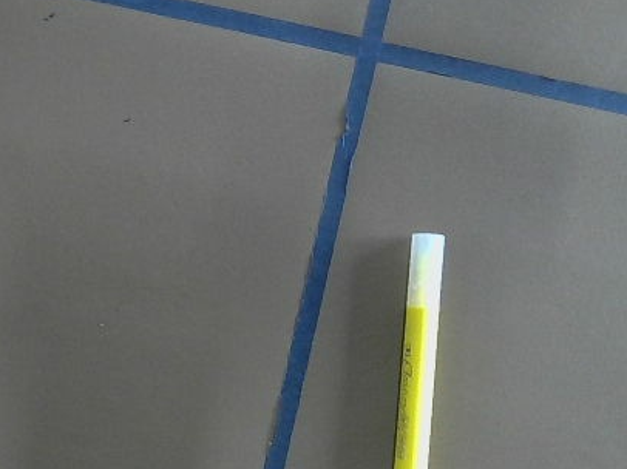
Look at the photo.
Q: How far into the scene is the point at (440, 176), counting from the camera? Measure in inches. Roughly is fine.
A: 14 inches
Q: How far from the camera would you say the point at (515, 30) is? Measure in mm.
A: 369 millimetres
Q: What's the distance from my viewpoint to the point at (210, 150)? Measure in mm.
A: 359 millimetres
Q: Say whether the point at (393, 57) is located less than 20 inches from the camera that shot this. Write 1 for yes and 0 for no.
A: 1
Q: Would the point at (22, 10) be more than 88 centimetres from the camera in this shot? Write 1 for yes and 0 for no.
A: 0
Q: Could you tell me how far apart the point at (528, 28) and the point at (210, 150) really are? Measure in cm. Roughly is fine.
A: 17 centimetres
